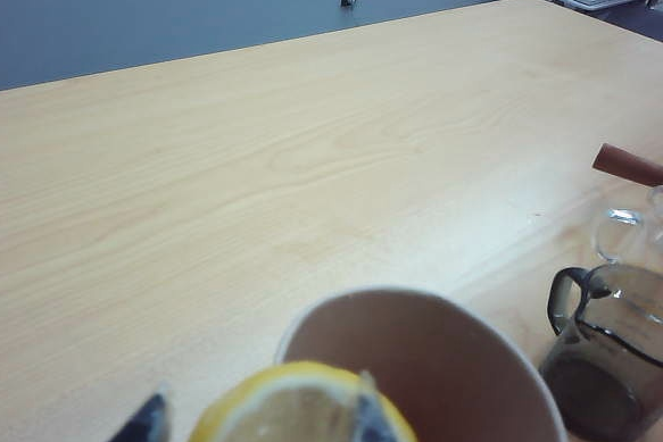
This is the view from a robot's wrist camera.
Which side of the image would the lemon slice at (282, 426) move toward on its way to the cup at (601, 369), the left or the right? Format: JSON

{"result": "right"}

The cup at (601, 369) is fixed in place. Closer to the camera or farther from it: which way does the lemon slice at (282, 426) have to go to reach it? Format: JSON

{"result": "farther"}

